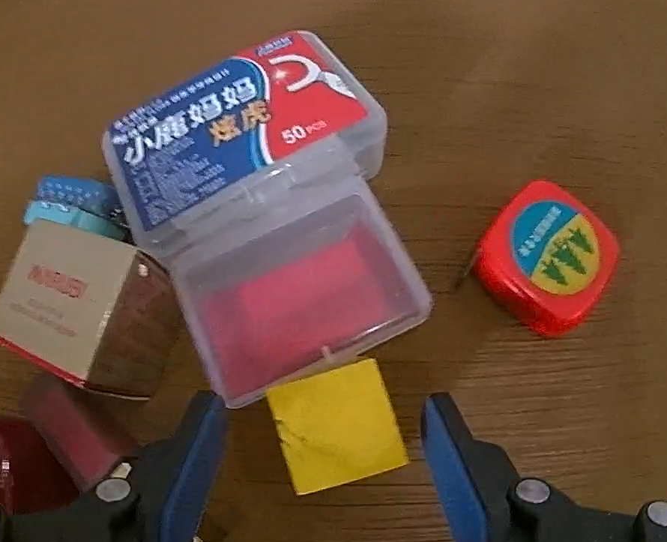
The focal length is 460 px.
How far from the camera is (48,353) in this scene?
0.421 ft

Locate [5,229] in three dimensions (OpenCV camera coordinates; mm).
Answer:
(-169, -22, 195)

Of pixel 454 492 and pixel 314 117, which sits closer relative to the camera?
pixel 454 492

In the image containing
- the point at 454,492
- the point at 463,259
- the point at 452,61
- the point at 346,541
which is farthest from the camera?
the point at 452,61

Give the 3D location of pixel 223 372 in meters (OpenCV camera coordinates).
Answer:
(-0.036, 0.033, 0.145)

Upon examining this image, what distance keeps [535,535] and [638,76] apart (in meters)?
0.263

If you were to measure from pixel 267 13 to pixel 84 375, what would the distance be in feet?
0.692

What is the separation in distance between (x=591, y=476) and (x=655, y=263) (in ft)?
0.329

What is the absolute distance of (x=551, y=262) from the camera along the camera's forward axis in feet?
0.492

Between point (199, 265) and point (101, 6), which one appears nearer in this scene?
point (199, 265)

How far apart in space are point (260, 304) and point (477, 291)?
85 millimetres

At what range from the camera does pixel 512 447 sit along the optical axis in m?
0.157

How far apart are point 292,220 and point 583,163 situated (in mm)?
141

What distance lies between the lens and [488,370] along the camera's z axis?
0.166 meters

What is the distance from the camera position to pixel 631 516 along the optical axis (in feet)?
0.224

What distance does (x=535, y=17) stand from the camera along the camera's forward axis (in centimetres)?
22.7

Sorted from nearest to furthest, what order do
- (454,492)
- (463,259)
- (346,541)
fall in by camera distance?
(454,492)
(346,541)
(463,259)

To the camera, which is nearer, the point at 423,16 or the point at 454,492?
the point at 454,492

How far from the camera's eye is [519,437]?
0.158m

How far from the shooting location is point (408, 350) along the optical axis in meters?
0.170

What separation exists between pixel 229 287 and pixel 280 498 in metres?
0.079

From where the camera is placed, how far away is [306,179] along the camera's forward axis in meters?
0.168

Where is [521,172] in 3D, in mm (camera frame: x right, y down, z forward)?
(84, -44, 193)
